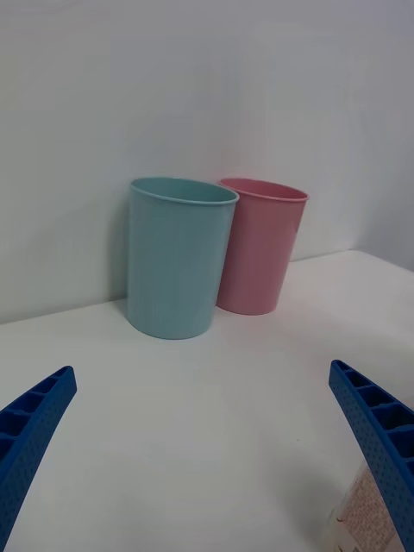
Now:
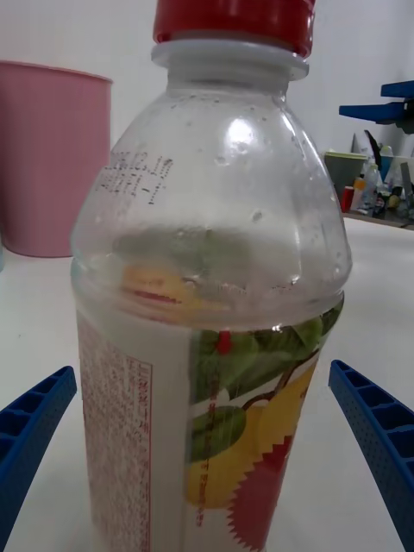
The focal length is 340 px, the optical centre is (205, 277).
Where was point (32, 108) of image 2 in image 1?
[257, 222]
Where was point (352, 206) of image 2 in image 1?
out of view
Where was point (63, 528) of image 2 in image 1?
[302, 514]
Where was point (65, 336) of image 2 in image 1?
[270, 391]
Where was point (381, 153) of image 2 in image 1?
out of view
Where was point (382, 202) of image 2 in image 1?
out of view
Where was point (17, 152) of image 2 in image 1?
[239, 246]
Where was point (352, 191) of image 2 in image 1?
out of view
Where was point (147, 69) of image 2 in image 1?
[322, 160]
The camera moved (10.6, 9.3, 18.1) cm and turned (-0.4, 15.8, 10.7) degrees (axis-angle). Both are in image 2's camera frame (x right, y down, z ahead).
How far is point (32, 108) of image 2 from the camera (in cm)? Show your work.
Same point in image 1: (257, 222)
Lens distortion: small
With the camera's turn undone = (257, 222) rotated by (0.4, -15.8, -10.7) degrees = (152, 220)
Shift in x = 152 - 32 = 120 px
Pixels from centre = 152 - 205 = -53 px
Depth = (focal length * move right - pixels from centre * move ahead) / shift = (340 * 10.6 - (-53) * 18.1) / 120 = (3604 - (-959.3)) / 120 = 4563.3 / 120 = 38.0 cm
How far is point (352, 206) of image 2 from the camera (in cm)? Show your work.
Same point in image 1: out of view, so can't triangulate
Depth by eye: about 156.6 cm
